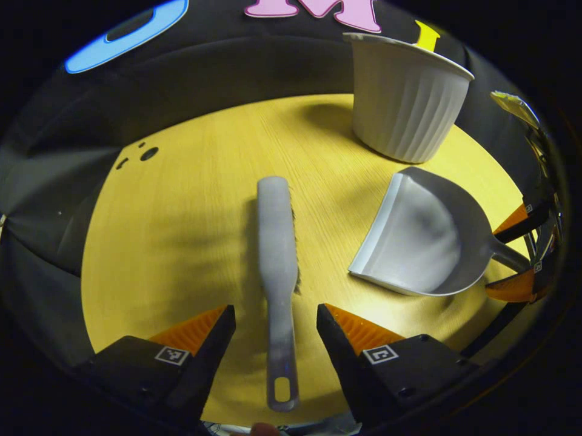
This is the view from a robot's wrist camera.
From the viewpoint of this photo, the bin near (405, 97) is 13.8 cm away.
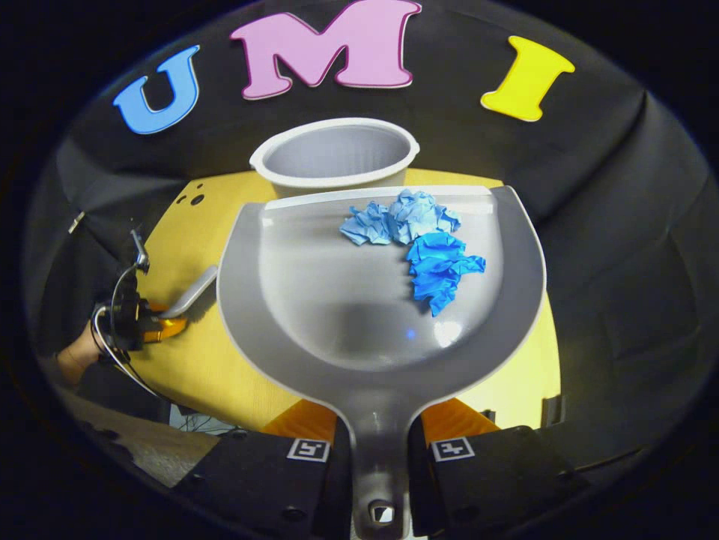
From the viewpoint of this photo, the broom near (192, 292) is 39.2 cm away.
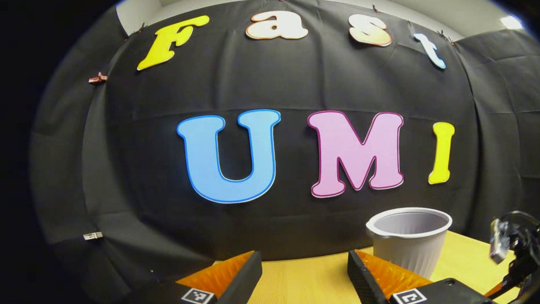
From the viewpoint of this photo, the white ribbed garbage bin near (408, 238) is 19.9 cm away.
